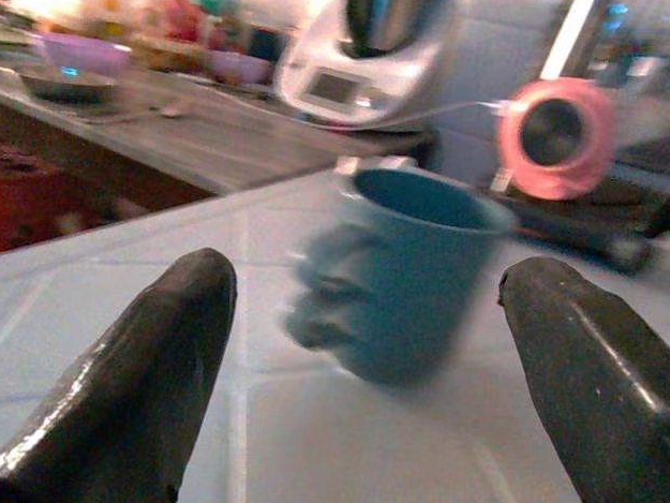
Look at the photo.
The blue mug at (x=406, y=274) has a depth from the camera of 17.3 cm.
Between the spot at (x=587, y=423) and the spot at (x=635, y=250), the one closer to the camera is the spot at (x=587, y=423).
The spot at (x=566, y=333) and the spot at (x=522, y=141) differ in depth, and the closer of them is the spot at (x=566, y=333).
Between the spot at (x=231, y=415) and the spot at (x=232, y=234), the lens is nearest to the spot at (x=231, y=415).
